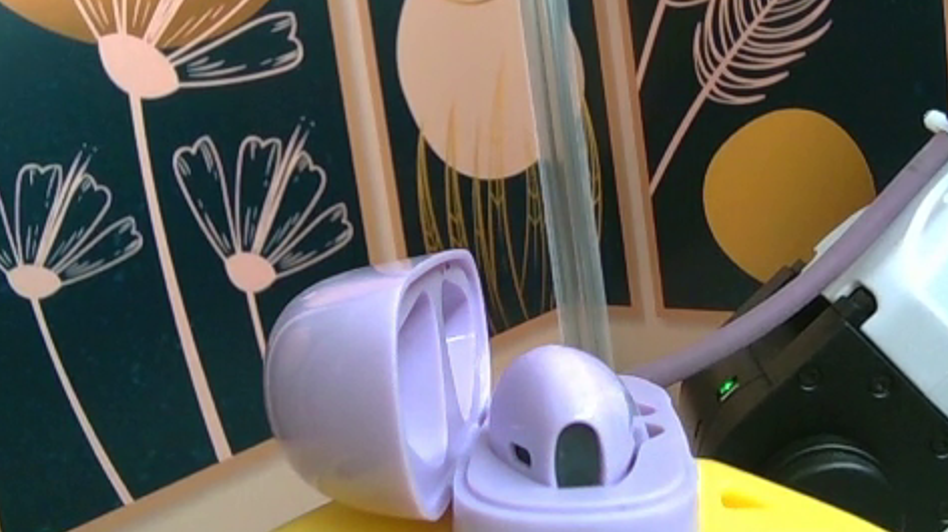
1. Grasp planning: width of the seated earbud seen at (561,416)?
13 millimetres
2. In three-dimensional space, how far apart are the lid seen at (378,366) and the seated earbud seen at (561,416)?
16 millimetres
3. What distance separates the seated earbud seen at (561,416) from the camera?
65 millimetres
